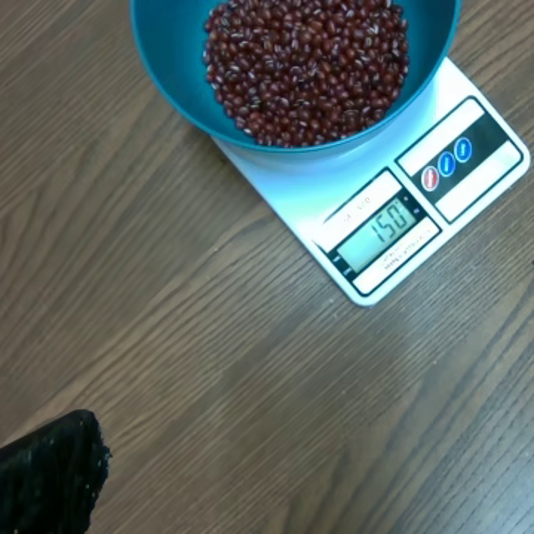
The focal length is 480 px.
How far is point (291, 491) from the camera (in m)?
0.319
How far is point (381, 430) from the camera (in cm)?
32.0
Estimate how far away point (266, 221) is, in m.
0.337
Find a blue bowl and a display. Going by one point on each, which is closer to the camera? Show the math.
Blue bowl: at (168, 21), depth: about 26.9 cm
Display: at (392, 221), depth: about 31.5 cm
Comparison: 26.9 < 31.5
Closer: blue bowl
